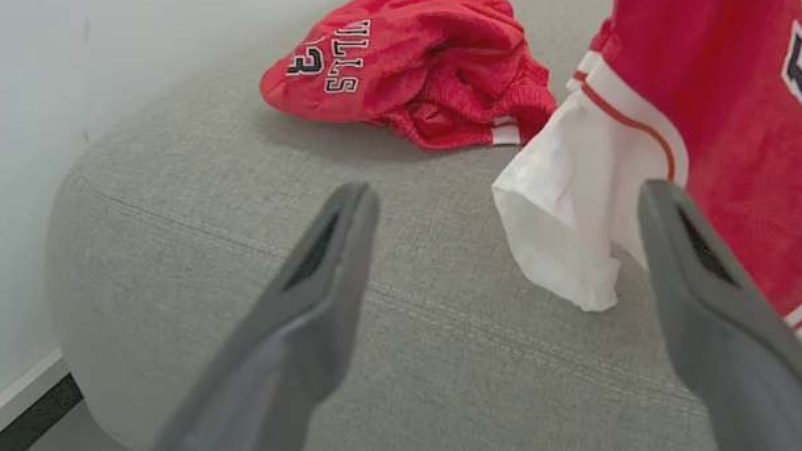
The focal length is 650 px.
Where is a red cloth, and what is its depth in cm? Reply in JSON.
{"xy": [412, 63], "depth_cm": 39.2}
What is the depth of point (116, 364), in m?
0.44
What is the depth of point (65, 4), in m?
0.54
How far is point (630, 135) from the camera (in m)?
0.25
